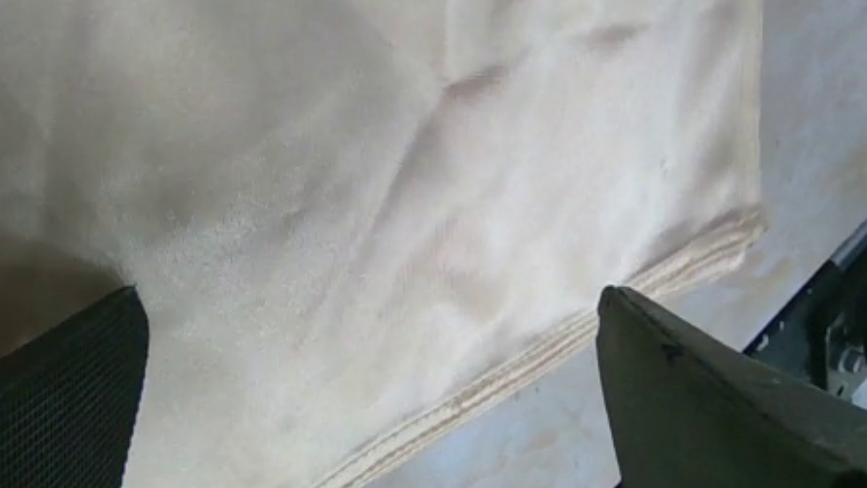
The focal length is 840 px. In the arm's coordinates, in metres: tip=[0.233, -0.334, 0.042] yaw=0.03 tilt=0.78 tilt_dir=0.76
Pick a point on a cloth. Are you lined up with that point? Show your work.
Cloth: at (252, 26)
Going straight down, the gripper lands at: (288, 253)
Error right in the picture ~ -0.007 m
Error up in the picture ~ 0.047 m
Picture right, in the arm's axes = (cos(yaw), sin(yaw)) = (cos(0.03), sin(0.03)) = (1.000, 0.030)
Picture up, in the arm's axes = (-sin(yaw), cos(yaw)) = (-0.030, 1.000)
Move = error right * picture right + error up * picture up = -0.007 * (1.000, 0.030) + 0.047 * (-0.030, 1.000) = (-0.008, 0.047) m
Goal = tip + move = (0.233, -0.334) + (-0.008, 0.047) = (0.225, -0.287) m
Distance to move = sqrt((-0.008)**2 + 0.047**2) = 0.048 m
Lined up (within 0.02 m)? 0.048 >= 0.02, so no
